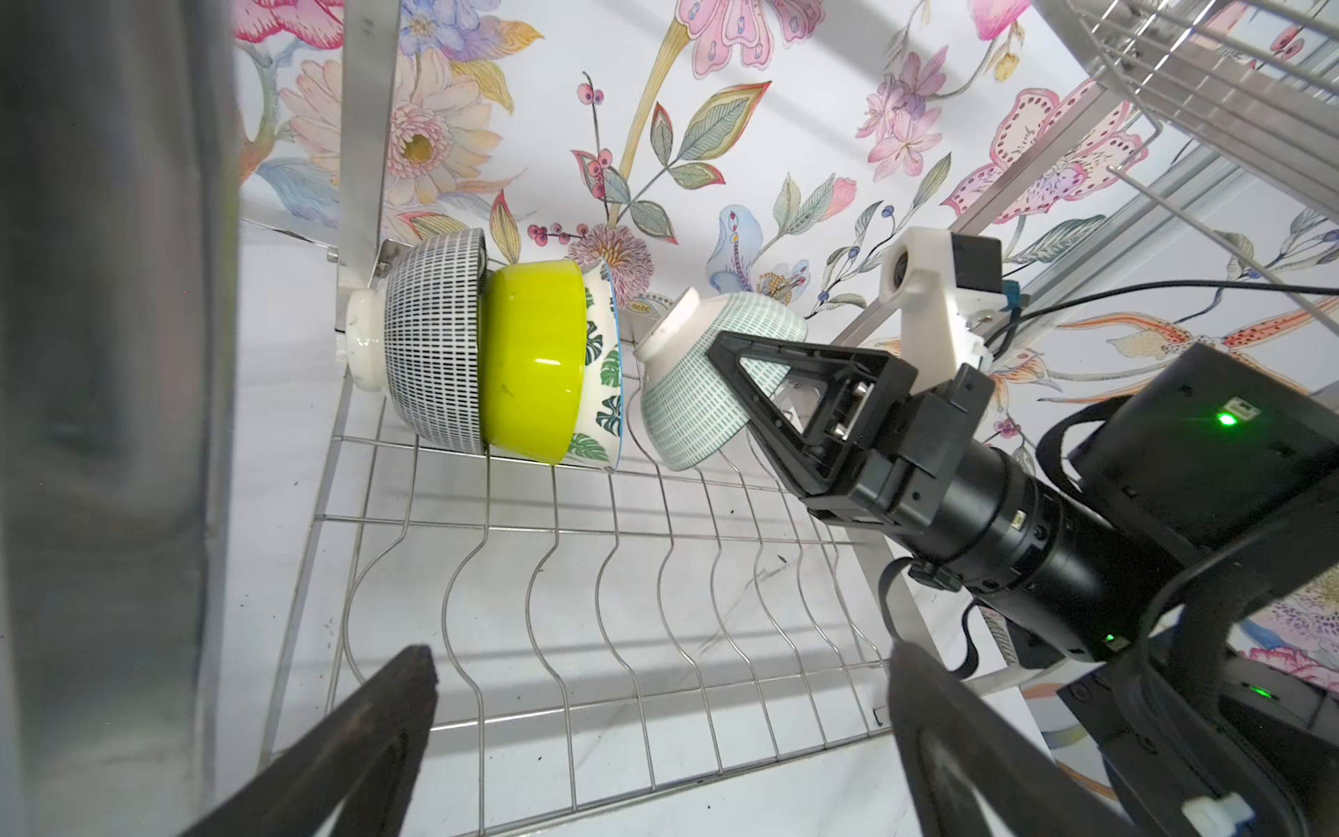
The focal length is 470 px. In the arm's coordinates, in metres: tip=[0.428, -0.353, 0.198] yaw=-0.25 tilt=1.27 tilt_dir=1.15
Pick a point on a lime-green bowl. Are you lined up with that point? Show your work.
Lime-green bowl: pixel (532, 323)
Going straight down, the gripper lands at: (458, 797)
Gap right in the image: about -0.035 m (measured parallel to the ground, though from here the point appears right of the landing spot)
Gap up in the image: about 0.157 m
Image right, in the arm's axes = (cos(yaw), sin(yaw)) = (cos(-0.25), sin(-0.25)) = (0.969, -0.247)
Image up, in the arm's axes = (-sin(yaw), cos(yaw)) = (0.247, 0.969)
Move = gap right * image right + gap up * image up = -0.035 * (0.969, -0.247) + 0.157 * (0.247, 0.969) = (0.005, 0.161) m
New position = tip + move = (0.428, -0.353) + (0.005, 0.161) = (0.433, -0.192) m
Length of the move = sqrt(0.005^2 + 0.161^2) = 0.161 m
Lined up (within 0.02 m)? 0.161 >= 0.02, so no
